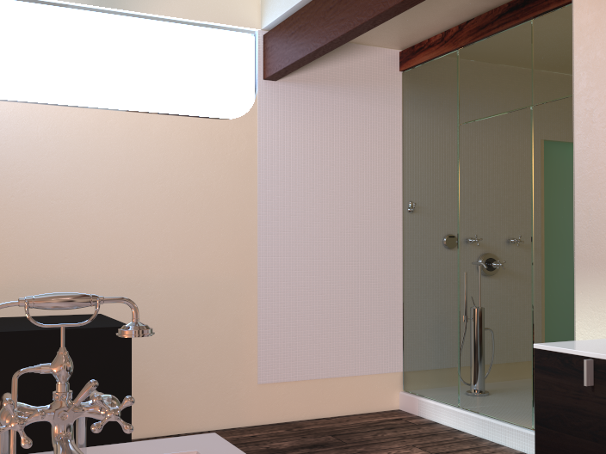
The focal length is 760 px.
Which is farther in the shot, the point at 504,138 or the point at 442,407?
the point at 442,407

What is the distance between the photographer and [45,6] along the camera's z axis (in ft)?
14.7

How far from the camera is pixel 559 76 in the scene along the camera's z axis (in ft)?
12.8

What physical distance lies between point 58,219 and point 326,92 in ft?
6.22

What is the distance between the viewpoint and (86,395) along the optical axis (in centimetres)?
142

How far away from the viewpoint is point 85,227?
4.44m

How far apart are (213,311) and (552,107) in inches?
91.5

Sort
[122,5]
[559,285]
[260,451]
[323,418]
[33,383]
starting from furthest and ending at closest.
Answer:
[323,418] → [122,5] → [260,451] → [559,285] → [33,383]

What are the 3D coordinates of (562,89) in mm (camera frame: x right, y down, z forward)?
(1339, -709, 3874)

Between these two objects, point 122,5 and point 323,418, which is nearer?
point 122,5

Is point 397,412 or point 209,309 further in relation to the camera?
point 397,412

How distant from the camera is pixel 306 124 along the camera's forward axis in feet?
16.5

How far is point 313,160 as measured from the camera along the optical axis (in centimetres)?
504

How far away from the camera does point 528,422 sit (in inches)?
160

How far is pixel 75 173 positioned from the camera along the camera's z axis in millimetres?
4437

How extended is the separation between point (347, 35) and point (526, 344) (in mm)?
1906

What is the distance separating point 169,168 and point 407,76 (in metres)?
1.79

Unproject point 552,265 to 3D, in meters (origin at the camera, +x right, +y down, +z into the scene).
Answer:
(1.30, 0.20, 3.90)

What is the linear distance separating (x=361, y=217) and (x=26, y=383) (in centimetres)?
256

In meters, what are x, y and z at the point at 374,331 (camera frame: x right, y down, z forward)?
(0.49, 0.72, 5.17)

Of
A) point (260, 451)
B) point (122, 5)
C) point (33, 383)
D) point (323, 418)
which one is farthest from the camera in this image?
point (323, 418)

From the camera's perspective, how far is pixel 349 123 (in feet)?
16.9

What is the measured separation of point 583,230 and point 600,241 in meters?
0.08
